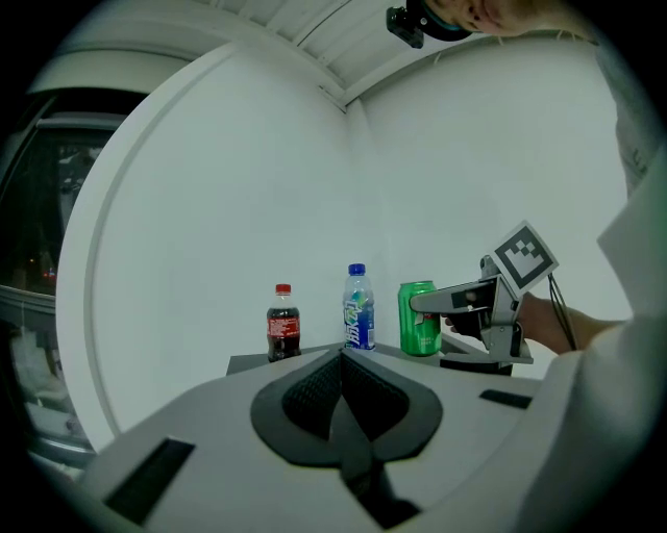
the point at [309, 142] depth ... 0.619 metres
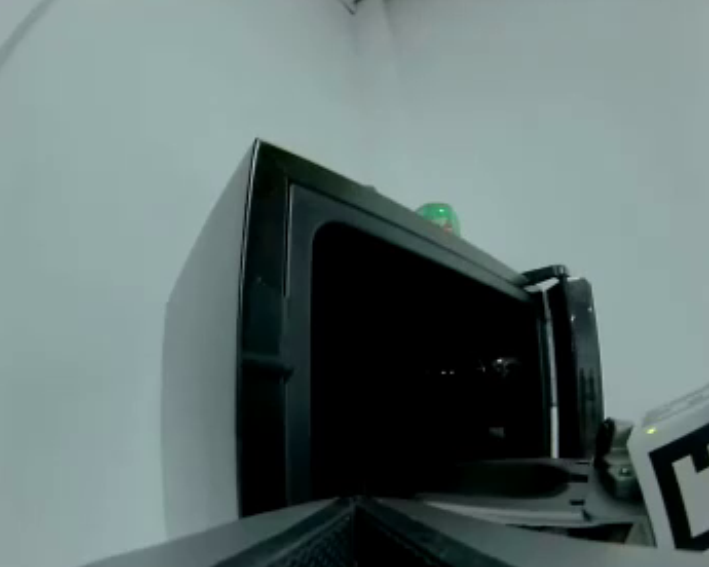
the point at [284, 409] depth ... 0.121 metres
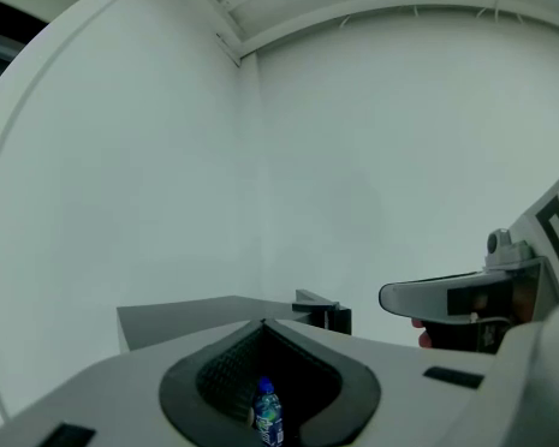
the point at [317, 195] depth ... 0.808 metres
